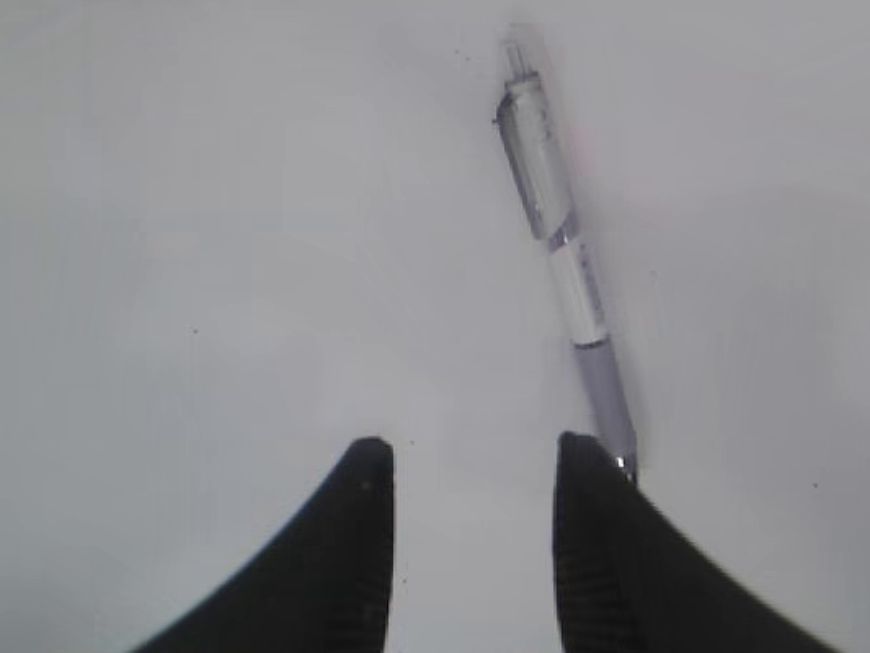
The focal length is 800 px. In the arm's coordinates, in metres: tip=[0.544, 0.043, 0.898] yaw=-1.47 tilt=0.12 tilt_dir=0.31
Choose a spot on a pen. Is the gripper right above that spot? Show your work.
Pen: at (567, 253)
Where the gripper would land: (480, 276)
Error right in the picture ≈ 0.026 m
Error up in the picture ≈ 0.009 m
Picture right, in the arm's axes = (cos(yaw), sin(yaw)) = (cos(-1.47), sin(-1.47)) = (0.101, -0.995)
Picture up, in the arm's axes = (-sin(yaw), cos(yaw)) = (0.995, 0.101)
Move = error right × picture right + error up × picture up = 0.026 × (0.101, -0.995) + 0.009 × (0.995, 0.101) = (0.012, -0.025) m
Target = tip + move = (0.544, 0.043) + (0.012, -0.025) = (0.556, 0.018) m
Distance to move = √(0.012² + (-0.025)²) = 0.028 m
Lined up (within 0.02 m)? 0.028 ≥ 0.02, so no
